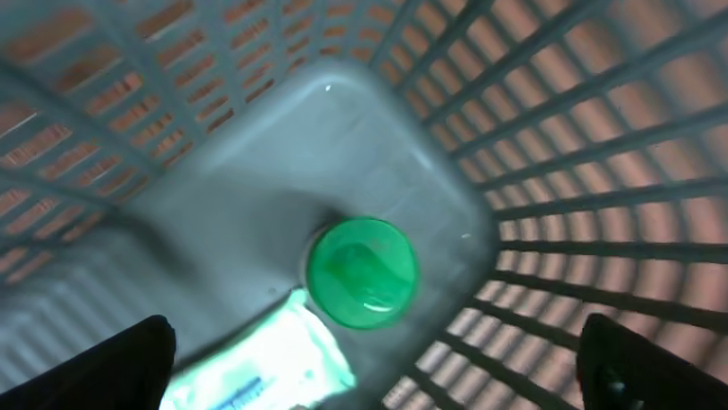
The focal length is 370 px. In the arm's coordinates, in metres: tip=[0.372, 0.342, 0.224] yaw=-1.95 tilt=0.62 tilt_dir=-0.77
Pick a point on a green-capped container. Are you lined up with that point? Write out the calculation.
Green-capped container: pixel (362, 273)
Spot straight below the gripper: (317, 296)
Offset right in the image: about 0.021 m
Offset up in the image: about 0.010 m
Image right, in the arm's axes = (cos(yaw), sin(yaw)) = (cos(-1.95), sin(-1.95)) = (-0.370, -0.929)
Image up, in the arm's axes = (-sin(yaw), cos(yaw)) = (0.929, -0.370)
Move = offset right * image right + offset up * image up = 0.021 * (-0.370, -0.929) + 0.010 * (0.929, -0.370) = (0.002, -0.023) m
New position = tip + move = (0.372, 0.342) + (0.002, -0.023) = (0.374, 0.319) m
Distance to move = sqrt(0.002^2 + (-0.023)^2) = 0.023 m
Lined up (within 0.02 m)? 0.023 >= 0.02, so no
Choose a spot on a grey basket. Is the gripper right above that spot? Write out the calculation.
Grey basket: pixel (592, 136)
Spot straight below the gripper: (317, 296)
Offset right in the image: about 0.149 m
Offset up in the image: about 0.085 m
Image right, in the arm's axes = (cos(yaw), sin(yaw)) = (cos(-1.95), sin(-1.95)) = (-0.370, -0.929)
Image up, in the arm's axes = (-sin(yaw), cos(yaw)) = (0.929, -0.370)
Move = offset right * image right + offset up * image up = 0.149 * (-0.370, -0.929) + 0.085 * (0.929, -0.370) = (0.024, -0.170) m
New position = tip + move = (0.372, 0.342) + (0.024, -0.170) = (0.396, 0.172) m
Distance to move = sqrt(0.024^2 + (-0.170)^2) = 0.172 m
Lined up (within 0.02 m)? 0.172 >= 0.02, so no
